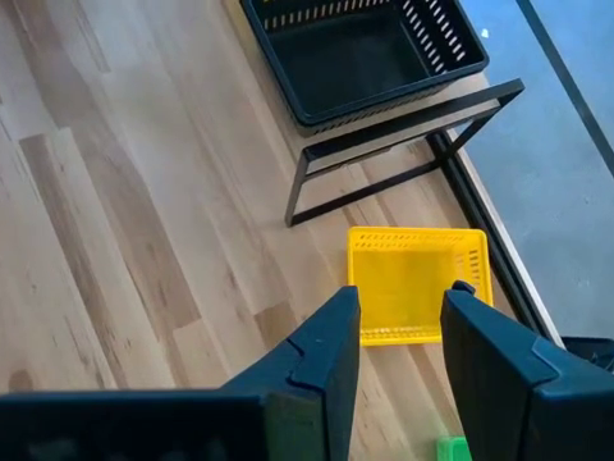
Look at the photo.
- required lateral move for the black basket near <363, 55>: Left
- the black basket near <363, 55> height off gripper centerline, wrist view: Up 71 millimeters
- TCP to the black basket near <363, 55> along tool axis: 289 millimeters
- required lateral move for the yellow basket near <409, 263>: Right
- the yellow basket near <409, 263> distance along gripper axis: 336 millimeters
